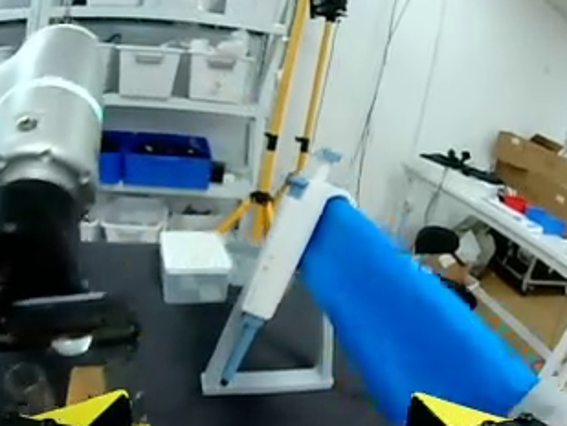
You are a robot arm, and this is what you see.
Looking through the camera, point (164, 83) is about 159.6 centimeters away.
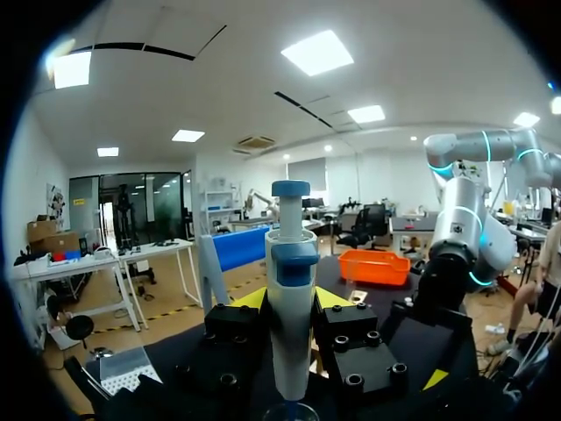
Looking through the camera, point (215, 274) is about 30.4 centimeters away.
